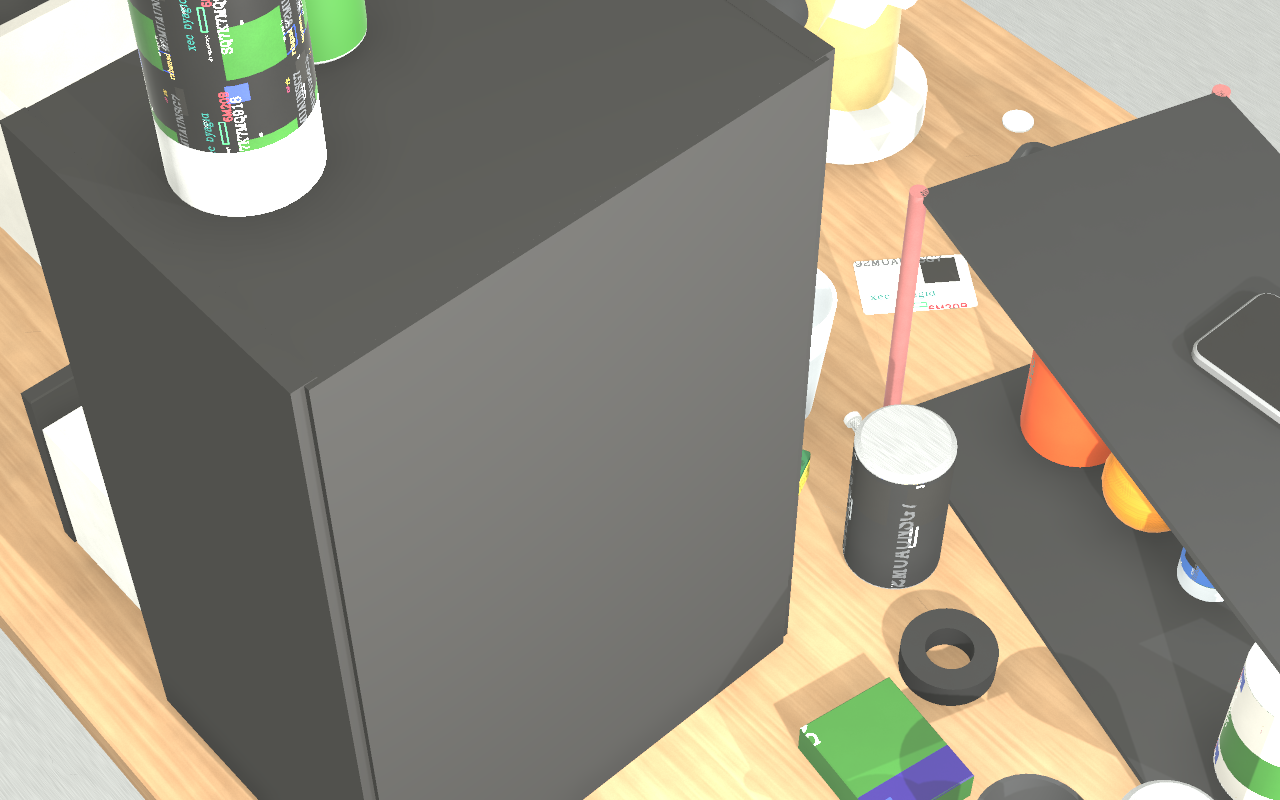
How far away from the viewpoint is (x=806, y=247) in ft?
4.017

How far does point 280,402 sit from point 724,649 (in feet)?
1.710

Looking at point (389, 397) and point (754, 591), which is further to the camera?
point (754, 591)

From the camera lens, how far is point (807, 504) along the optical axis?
159.0 cm

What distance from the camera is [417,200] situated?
3.499ft

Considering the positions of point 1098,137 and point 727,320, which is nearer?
point 727,320

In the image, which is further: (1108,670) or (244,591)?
(1108,670)

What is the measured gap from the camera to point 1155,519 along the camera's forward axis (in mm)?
1531

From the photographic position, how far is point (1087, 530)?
156.8cm

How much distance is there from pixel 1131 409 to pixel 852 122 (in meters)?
0.508

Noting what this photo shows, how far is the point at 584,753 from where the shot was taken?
140.1cm

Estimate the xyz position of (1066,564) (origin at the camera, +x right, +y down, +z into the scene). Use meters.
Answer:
(0.288, 0.111, 1.550)

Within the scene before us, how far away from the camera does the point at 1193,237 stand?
4.726 feet

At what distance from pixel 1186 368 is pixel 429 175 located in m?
0.523

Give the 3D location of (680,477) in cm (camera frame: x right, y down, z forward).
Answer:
(2.3, 4.3, 127.7)

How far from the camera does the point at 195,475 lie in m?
1.166

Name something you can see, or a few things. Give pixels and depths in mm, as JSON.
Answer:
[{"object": "box", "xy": [883, 750], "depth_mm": 1432}, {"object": "coin", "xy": [1018, 121], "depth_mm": 1838}]

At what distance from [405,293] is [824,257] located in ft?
2.488
